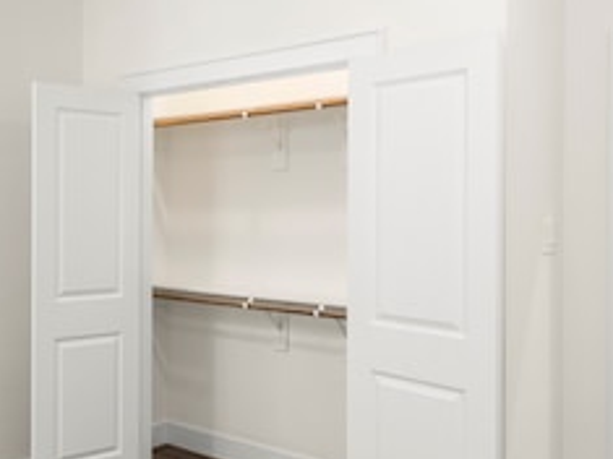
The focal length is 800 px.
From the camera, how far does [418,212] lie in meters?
3.07

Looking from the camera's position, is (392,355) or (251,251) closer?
(392,355)

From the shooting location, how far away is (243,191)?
4.56 metres

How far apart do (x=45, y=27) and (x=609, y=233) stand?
2.73m

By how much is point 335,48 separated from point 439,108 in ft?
1.97

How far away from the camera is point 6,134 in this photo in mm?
3751

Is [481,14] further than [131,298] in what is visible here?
No

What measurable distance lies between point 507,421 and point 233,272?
1.93 meters

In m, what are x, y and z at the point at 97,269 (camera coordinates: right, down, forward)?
(-1.02, 0.20, 3.79)

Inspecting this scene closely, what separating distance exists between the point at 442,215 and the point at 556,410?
104 cm

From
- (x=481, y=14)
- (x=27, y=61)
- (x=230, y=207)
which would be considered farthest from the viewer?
(x=230, y=207)

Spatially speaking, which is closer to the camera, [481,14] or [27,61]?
[481,14]

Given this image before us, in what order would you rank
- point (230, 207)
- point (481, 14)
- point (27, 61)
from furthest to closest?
point (230, 207) > point (27, 61) > point (481, 14)

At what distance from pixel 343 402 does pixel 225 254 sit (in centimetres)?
105

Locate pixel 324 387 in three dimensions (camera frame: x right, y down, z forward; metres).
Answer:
(0.06, 0.81, 4.27)

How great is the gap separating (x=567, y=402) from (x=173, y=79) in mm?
2182

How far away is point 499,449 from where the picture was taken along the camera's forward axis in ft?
9.45

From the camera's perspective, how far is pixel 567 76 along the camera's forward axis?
356 centimetres

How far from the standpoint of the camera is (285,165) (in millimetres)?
4404

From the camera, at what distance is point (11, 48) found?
3775 millimetres

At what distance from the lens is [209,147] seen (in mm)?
4697

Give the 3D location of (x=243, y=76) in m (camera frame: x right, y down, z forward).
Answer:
(-0.30, -0.70, 3.66)

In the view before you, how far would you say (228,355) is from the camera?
4599 mm
